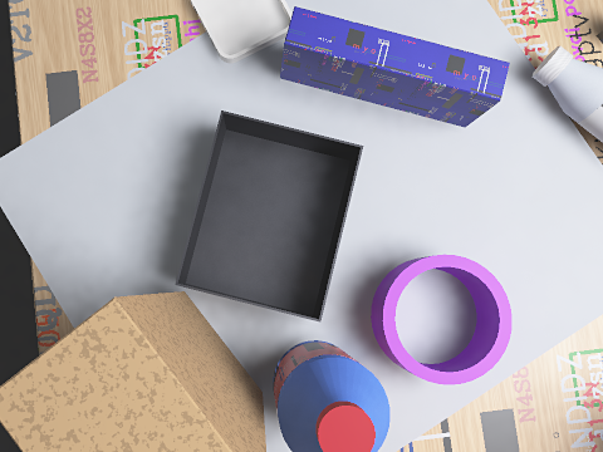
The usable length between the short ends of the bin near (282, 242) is 130 millimetres.
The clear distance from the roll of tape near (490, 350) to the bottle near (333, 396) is 25 millimetres.
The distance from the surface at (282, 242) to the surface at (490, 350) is 176 millimetres.
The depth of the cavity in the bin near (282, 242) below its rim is 50 millimetres.
